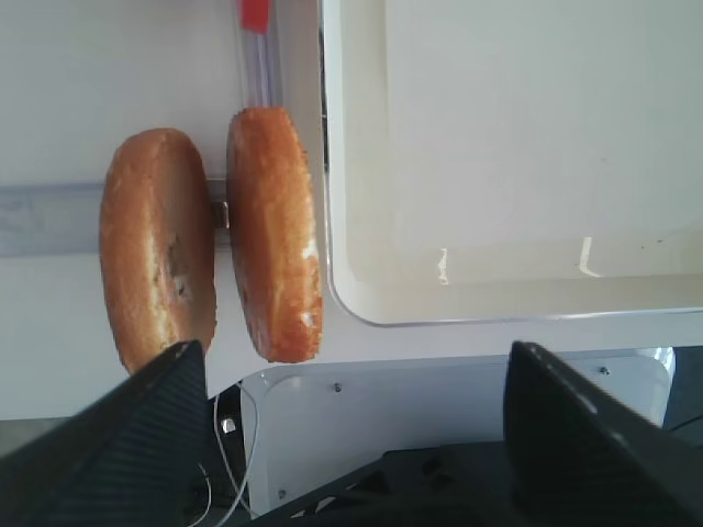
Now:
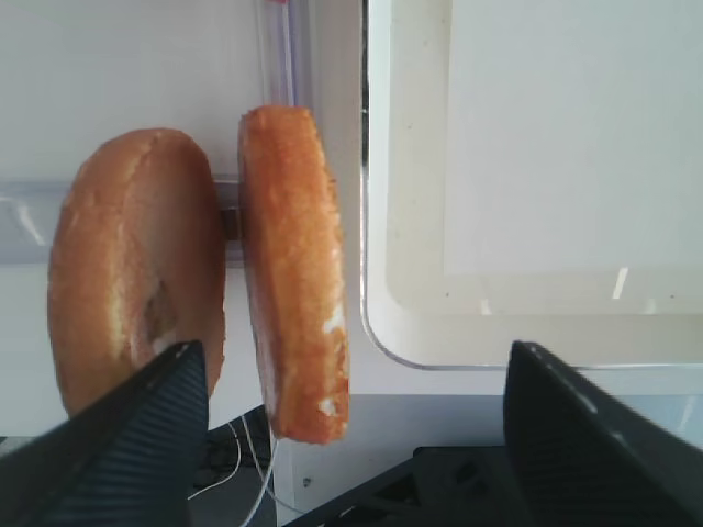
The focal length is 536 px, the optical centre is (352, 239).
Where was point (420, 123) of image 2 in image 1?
[368, 128]
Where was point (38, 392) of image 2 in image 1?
[47, 376]
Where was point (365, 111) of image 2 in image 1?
[324, 116]
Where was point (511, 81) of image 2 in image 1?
[435, 94]
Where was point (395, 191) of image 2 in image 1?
[352, 183]
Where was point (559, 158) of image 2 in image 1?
[476, 153]
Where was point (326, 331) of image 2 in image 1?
[304, 256]
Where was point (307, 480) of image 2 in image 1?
[282, 492]
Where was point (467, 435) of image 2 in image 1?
[431, 435]
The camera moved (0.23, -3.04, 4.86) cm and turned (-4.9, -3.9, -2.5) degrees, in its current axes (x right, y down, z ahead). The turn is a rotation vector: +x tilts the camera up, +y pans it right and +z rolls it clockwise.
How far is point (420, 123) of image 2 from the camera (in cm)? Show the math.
In image 1: (368, 128)
Lens distortion: small
With the camera's turn undone = (368, 128) rotated by (4.9, 3.9, 2.5) degrees = (411, 80)
Disparity in y = 80 - 123 = -43 px
Pixels from centre = 80 - 239 = -159 px
Depth = (focal length * move down - pixels from centre * move ahead) / disparity = (536 * (-3.04) - (-159) * 4.86) / (-43) = (-1629.44 - (-772.74)) / (-43) = -856.7 / (-43) = 19.9 cm
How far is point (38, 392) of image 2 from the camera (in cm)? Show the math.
In image 1: (47, 376)
Lens distortion: small
With the camera's turn undone = (47, 376) rotated by (4.9, 3.9, 2.5) degrees = (94, 312)
Disparity in y = 312 - 392 = -80 px
Pixels from centre = 312 - 239 = 73 px
Depth = (focal length * move down - pixels from centre * move ahead) / disparity = (536 * (-3.04) - 73 * 4.86) / (-80) = (-1629.44 - 354.78) / (-80) = -1984.22 / (-80) = 24.8 cm
